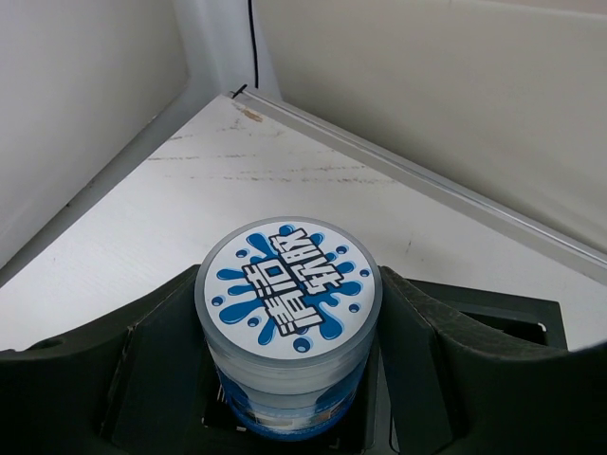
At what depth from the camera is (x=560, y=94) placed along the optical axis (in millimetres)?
294

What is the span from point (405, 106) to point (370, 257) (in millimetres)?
323

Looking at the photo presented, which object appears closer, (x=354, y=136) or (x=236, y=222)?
(x=236, y=222)

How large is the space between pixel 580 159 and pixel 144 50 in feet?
1.59

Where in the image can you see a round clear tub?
(287, 284)

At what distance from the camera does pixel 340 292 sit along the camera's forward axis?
120 millimetres

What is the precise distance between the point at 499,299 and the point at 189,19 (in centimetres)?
49.2

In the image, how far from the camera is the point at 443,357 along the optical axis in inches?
2.86

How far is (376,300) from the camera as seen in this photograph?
0.12 m

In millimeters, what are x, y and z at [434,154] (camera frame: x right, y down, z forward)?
(150, -92, 432)

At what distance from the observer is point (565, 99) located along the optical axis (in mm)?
294

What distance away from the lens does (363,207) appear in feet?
1.27

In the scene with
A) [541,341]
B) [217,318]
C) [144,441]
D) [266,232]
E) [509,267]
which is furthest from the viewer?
[509,267]

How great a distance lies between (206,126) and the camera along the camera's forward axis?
44.0 cm

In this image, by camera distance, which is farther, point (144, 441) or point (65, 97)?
point (65, 97)

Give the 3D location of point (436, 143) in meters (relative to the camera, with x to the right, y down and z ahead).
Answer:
(0.147, -0.101, 0.418)

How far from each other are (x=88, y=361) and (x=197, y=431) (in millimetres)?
127

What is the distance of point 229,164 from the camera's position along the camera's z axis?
41.2cm
